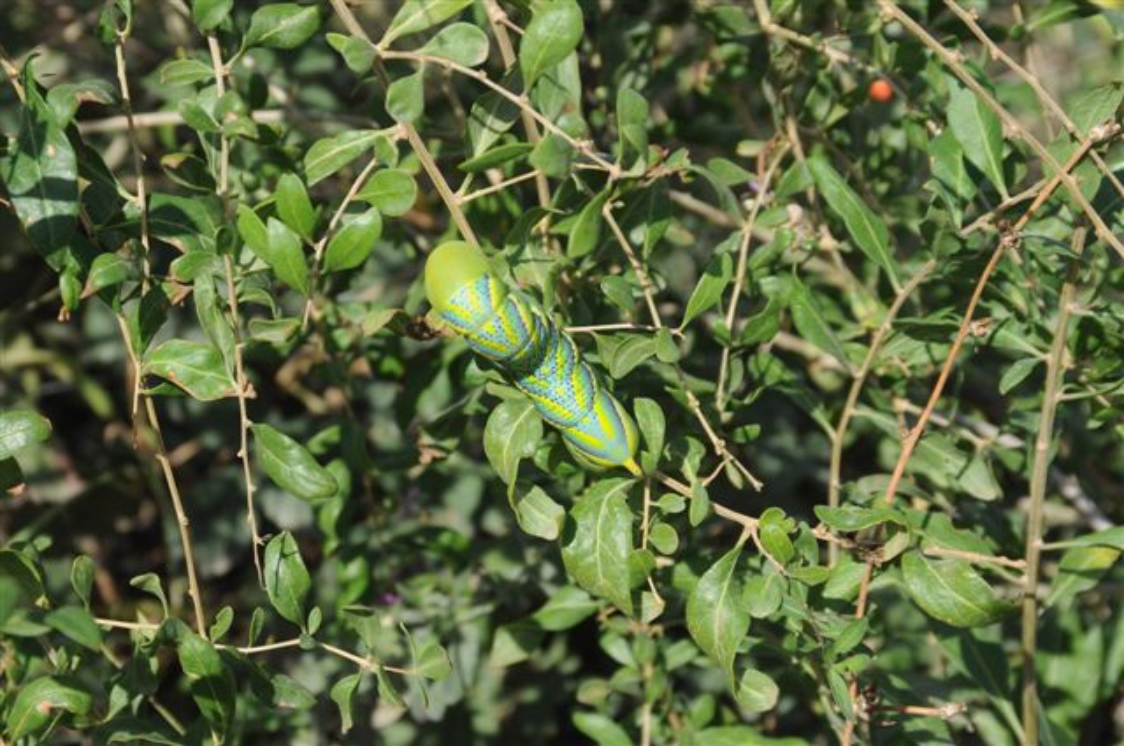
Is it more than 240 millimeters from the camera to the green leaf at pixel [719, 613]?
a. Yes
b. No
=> a
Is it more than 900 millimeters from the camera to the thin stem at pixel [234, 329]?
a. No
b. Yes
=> a
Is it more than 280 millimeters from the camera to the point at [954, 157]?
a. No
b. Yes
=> b
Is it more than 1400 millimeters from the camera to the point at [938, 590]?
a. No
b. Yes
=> a
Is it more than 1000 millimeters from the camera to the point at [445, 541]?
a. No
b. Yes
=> a
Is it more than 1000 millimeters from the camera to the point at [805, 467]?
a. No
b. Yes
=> a
